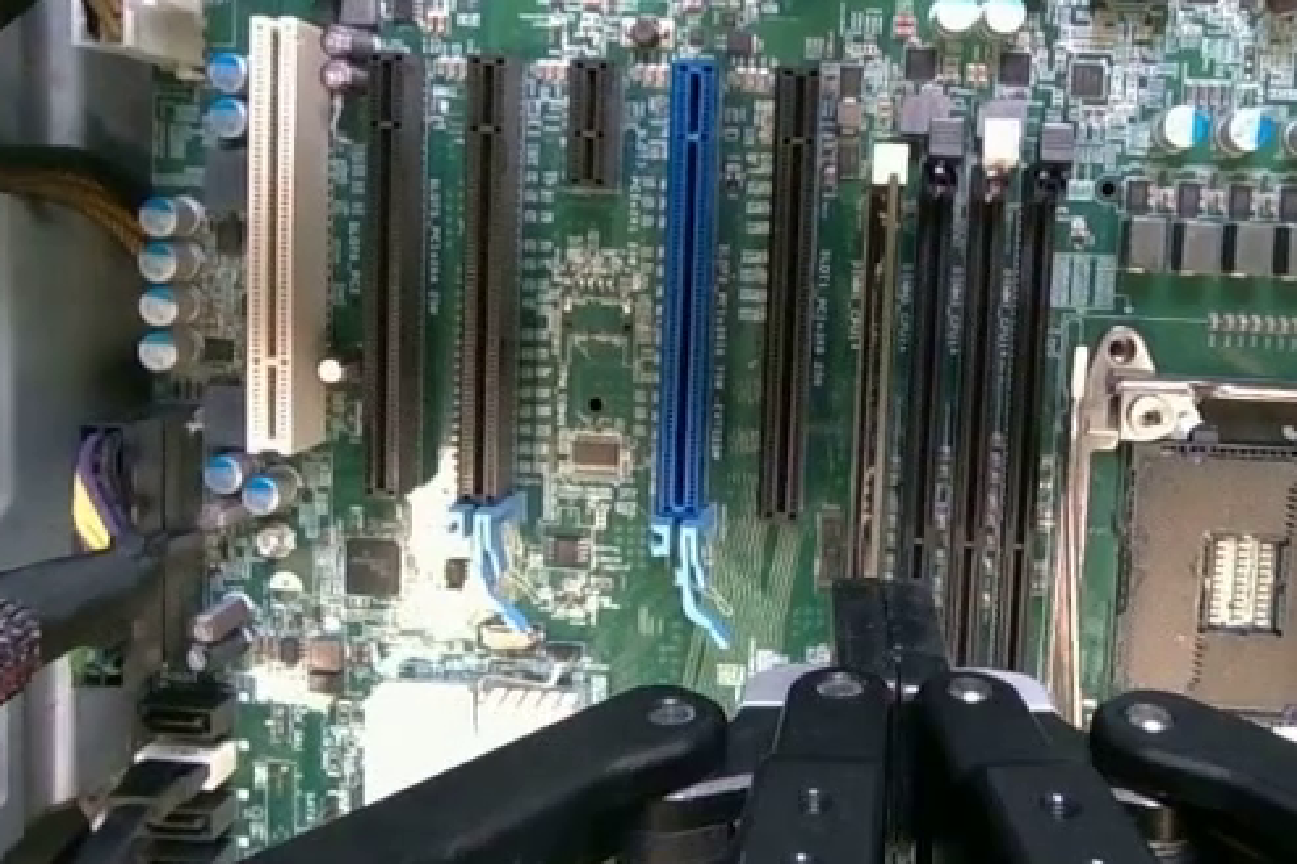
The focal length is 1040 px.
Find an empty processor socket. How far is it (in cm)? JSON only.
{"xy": [1245, 571], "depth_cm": 21.1}
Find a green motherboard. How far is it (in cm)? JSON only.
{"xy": [618, 334], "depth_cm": 21.3}
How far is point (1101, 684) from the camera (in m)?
0.214
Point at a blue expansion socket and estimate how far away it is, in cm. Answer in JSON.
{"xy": [689, 308], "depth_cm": 20.6}
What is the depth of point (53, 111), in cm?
19.8
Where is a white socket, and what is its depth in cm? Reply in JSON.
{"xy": [287, 237], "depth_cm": 19.9}
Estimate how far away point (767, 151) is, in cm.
20.9
